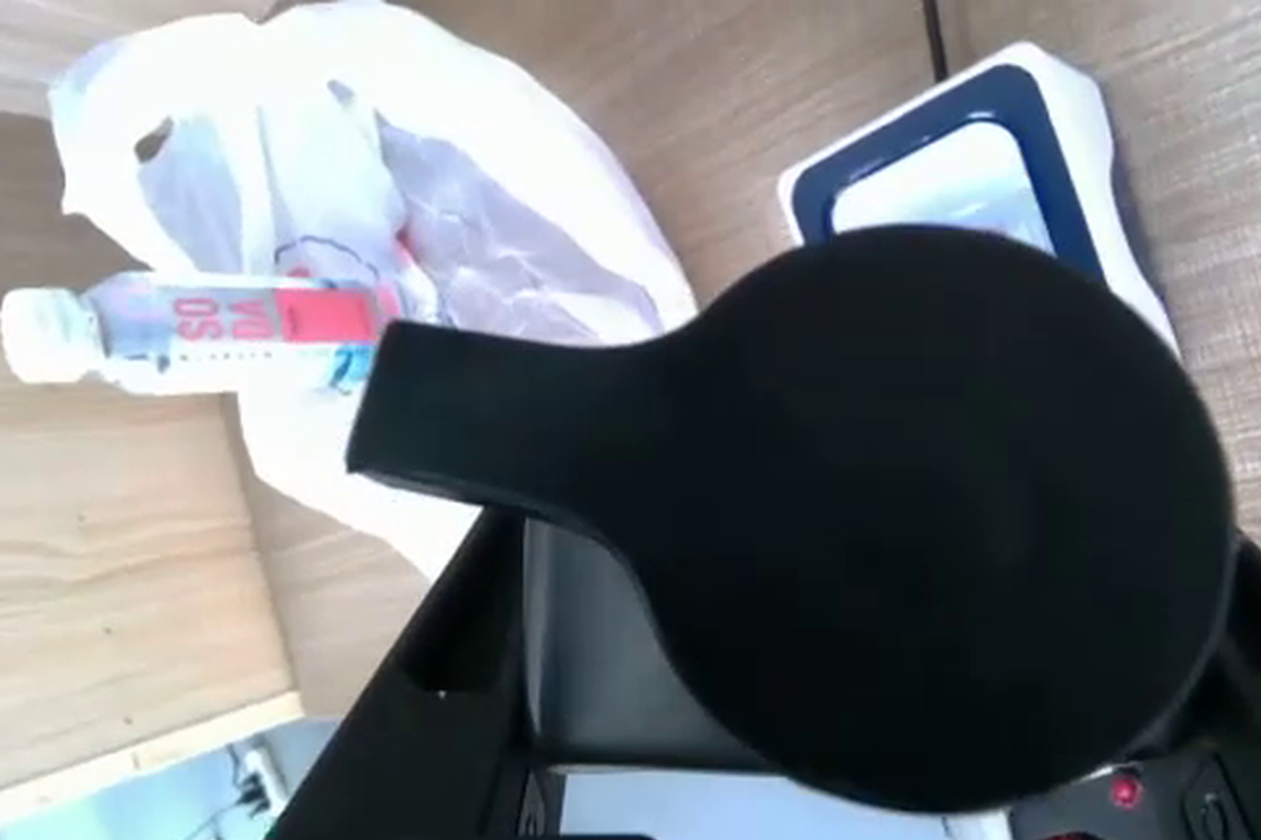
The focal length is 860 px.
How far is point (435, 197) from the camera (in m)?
0.490
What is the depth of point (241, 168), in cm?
45.2
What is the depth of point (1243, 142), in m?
0.282
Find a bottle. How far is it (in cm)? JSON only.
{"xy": [171, 336], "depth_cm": 39.5}
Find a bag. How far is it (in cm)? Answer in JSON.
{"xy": [317, 142], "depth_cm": 47.9}
